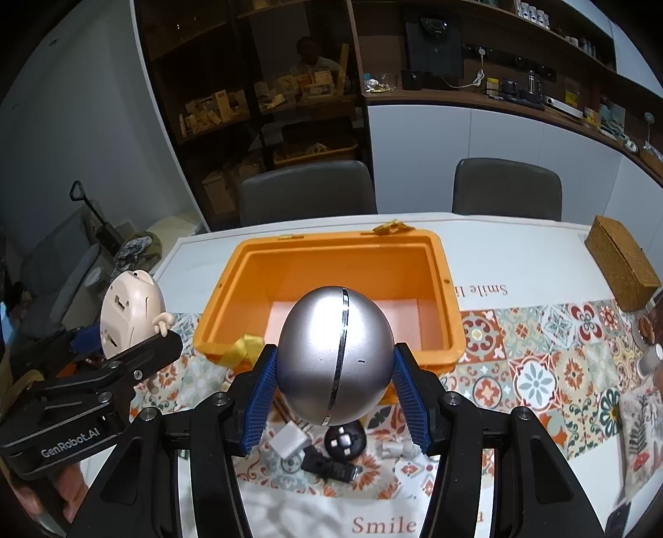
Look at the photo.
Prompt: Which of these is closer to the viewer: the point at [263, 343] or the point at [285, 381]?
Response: the point at [285, 381]

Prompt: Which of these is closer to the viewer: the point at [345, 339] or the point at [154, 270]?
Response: the point at [345, 339]

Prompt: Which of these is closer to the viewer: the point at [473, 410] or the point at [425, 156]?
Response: the point at [473, 410]

